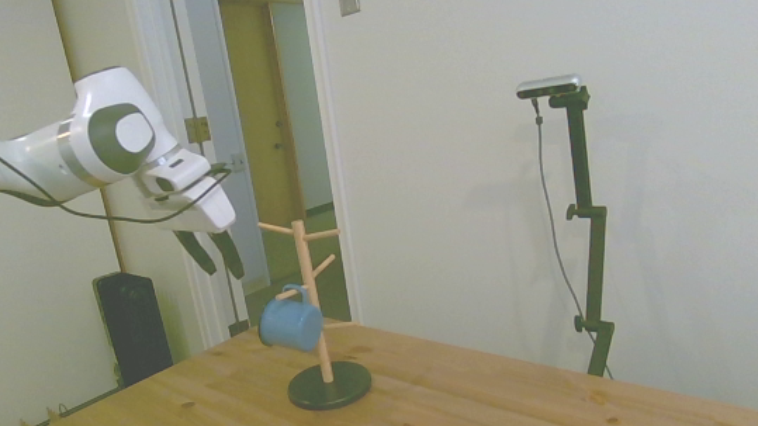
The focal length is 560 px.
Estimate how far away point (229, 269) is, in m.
0.871
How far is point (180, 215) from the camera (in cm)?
83.8
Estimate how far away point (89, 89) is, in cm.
71.2
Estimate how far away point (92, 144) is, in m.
0.664
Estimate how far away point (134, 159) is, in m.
0.701
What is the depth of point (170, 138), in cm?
80.0
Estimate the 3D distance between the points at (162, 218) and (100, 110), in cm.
23.6
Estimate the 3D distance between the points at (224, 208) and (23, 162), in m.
0.250
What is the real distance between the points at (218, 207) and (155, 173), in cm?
9.7
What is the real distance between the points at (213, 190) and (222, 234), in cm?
8.5
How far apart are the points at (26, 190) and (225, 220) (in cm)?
24.7
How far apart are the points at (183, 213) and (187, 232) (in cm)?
8.1
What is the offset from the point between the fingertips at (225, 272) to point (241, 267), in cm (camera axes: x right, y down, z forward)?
3.3, -0.8, -3.0
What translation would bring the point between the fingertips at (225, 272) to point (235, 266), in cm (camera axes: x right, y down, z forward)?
2.6, -1.1, -4.0
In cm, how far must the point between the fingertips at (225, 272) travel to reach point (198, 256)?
5.1
